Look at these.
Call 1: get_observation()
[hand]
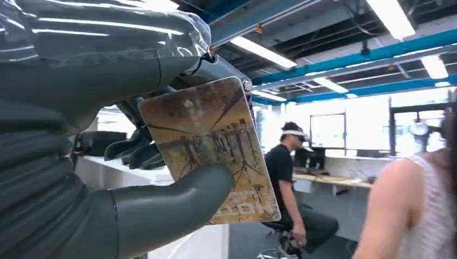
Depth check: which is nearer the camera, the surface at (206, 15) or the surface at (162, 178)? surface at (162, 178)
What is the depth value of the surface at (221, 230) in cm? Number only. 58.0
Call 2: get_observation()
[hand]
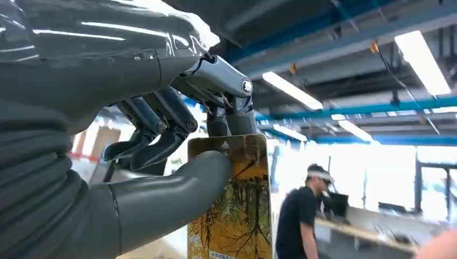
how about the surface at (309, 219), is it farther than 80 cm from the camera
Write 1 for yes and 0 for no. 1
